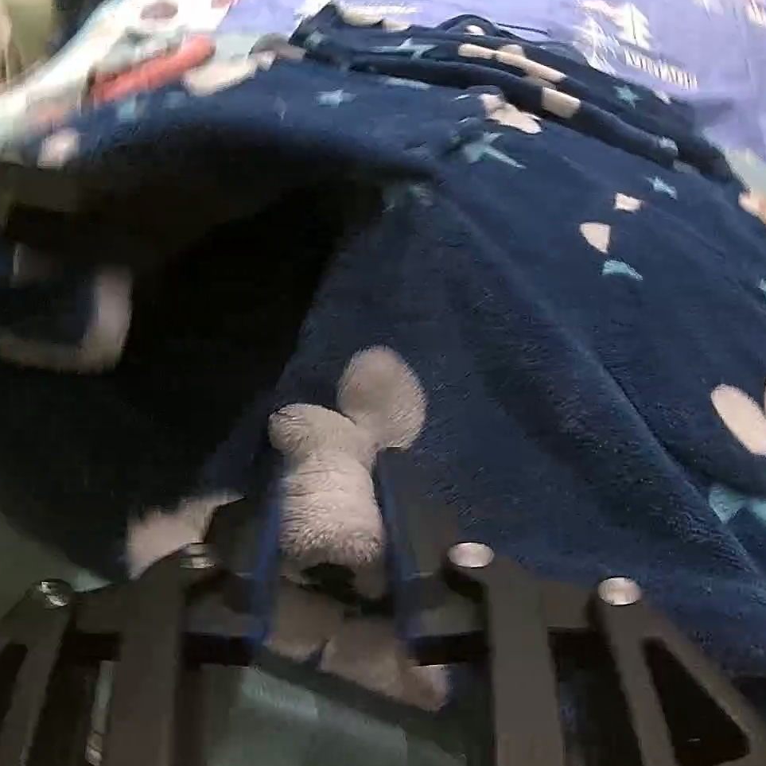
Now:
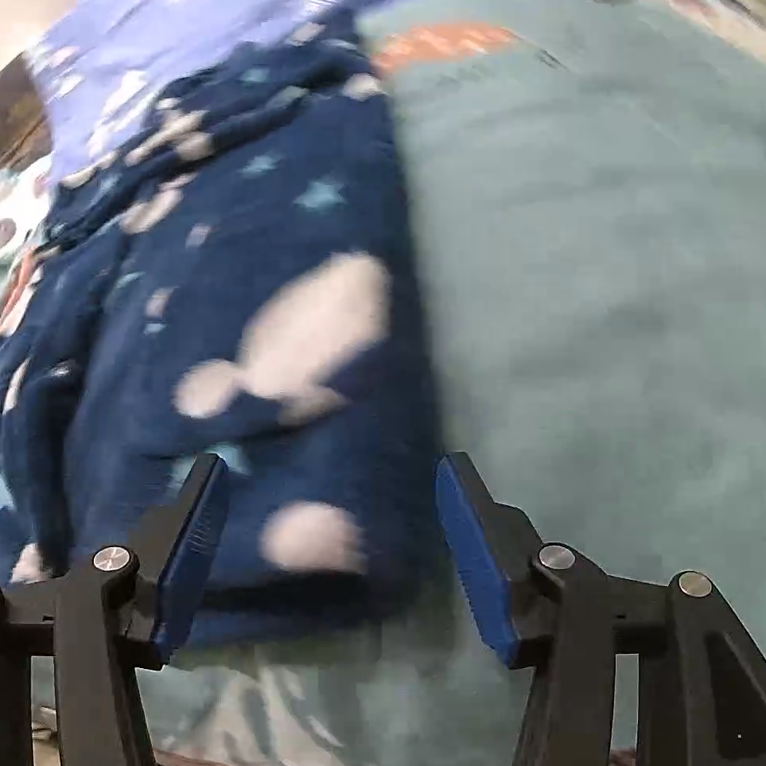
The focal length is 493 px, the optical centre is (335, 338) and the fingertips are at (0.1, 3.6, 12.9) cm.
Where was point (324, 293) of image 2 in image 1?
out of view
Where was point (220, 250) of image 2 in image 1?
[672, 245]
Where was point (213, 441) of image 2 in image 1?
[765, 492]
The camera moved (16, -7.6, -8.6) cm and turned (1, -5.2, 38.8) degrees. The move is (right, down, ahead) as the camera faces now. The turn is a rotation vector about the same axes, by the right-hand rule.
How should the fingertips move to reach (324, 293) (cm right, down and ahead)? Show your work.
In image 1: out of view, so can't triangulate
Depth ≈ 18.0 cm
Right of the camera = (x - centre x) * depth / focal length = (324 - 335) * 18.0 / 493 = -0.4 cm
Down from the camera = (y - centre y) * depth / focal length = (293 - 338) * 18.0 / 493 = -1.6 cm
From the fingertips = (right, down, depth) - fingertips = (-0.4, -1.6, 18.0) - (0.1, 3.6, 12.9) = (-0.5, -5.2, 5.1) cm
Between the fingers? no
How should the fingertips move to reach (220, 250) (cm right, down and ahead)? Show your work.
In image 1: (672, 245)
Lens distortion: too large to triangulate
Depth ≈ 24.6 cm
Right of the camera ≈ -5.9 cm
Down from the camera ≈ -4.6 cm
From the fingertips = (right, down, depth) - fingertips = (-5.9, -4.6, 24.6) - (0.1, 3.6, 12.9) = (-6.0, -8.2, 11.7) cm
Between the fingers? no
